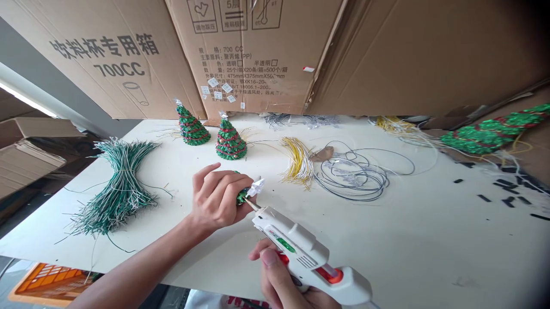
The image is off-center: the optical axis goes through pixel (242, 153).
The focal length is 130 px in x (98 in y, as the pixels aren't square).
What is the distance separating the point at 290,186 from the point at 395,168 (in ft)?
0.967

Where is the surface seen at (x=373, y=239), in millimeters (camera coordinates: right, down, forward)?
(244, 213, 250)

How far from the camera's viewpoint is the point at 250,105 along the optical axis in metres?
0.482

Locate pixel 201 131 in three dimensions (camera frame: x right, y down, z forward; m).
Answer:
(-0.136, -0.097, 0.449)

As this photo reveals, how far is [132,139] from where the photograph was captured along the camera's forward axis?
0.467 m

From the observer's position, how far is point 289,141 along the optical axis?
443 millimetres

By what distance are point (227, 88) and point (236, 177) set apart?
416mm

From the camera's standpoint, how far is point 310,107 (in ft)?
1.489

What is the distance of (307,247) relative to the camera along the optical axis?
0.123 m

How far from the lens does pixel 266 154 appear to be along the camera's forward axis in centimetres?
42.8

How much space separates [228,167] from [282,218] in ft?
0.885

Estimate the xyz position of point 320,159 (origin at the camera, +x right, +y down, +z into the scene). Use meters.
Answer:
(0.227, 0.025, 0.392)

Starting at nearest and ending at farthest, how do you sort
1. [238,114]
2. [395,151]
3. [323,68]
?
[323,68] < [395,151] < [238,114]

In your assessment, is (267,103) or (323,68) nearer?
(323,68)

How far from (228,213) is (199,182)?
6.8cm

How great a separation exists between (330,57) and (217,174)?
451mm

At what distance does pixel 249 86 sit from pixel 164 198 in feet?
1.607

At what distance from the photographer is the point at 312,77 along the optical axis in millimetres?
362

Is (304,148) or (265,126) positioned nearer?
(304,148)

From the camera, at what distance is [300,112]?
0.463 meters

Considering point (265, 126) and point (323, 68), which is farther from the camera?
point (265, 126)

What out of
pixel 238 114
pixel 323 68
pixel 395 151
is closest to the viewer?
pixel 323 68

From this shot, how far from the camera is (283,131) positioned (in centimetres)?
50.1
